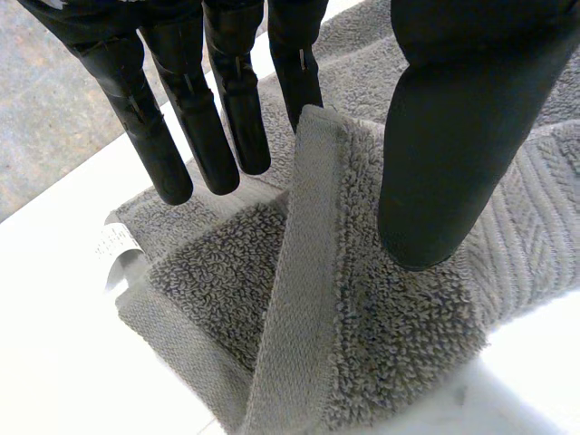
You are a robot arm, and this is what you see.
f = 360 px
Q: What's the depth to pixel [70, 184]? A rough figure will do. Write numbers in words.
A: Fifty-three centimetres.
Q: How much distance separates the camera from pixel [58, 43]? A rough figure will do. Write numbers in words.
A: Fifty centimetres.
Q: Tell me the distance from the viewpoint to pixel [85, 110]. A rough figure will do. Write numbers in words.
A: Fifty-four centimetres.
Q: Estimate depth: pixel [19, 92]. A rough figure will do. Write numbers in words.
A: Fifty centimetres.
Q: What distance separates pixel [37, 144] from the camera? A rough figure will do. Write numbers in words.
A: Fifty-three centimetres.
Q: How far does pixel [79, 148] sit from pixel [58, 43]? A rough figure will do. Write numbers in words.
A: Fifteen centimetres.
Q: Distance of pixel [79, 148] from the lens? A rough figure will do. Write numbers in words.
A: Fifty-six centimetres.
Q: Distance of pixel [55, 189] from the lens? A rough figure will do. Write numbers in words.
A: Fifty-four centimetres.
